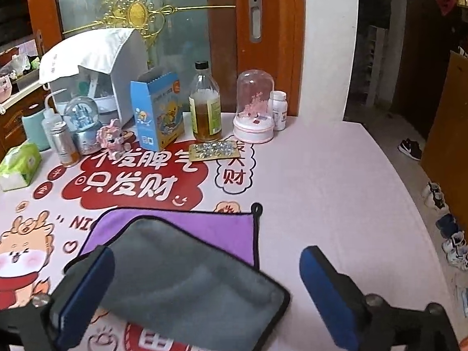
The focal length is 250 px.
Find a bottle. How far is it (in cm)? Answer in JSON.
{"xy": [204, 93], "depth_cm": 54.8}
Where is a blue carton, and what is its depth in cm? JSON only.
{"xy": [154, 93], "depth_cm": 51.9}
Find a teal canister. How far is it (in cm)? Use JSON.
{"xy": [32, 117], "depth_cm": 59.2}
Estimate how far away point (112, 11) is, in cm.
63.0
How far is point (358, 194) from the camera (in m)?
0.45
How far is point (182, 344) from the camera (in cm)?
26.4
